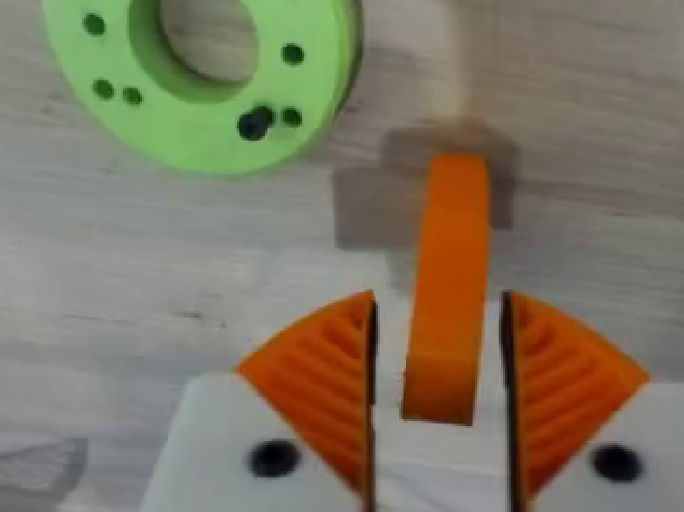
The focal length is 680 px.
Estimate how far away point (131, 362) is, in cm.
29.3
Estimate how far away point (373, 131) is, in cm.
22.9
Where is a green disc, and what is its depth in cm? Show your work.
Position in the image: (207, 125)
Edges: (60, 62), (355, 62)
Size in the image = 355 − 60 = 295 px
Real size ≈ 8.8 cm
Depth = focal length × real size / size in the image = 680 × 8.8 / 295 = 20.3 cm
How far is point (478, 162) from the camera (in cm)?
22.0
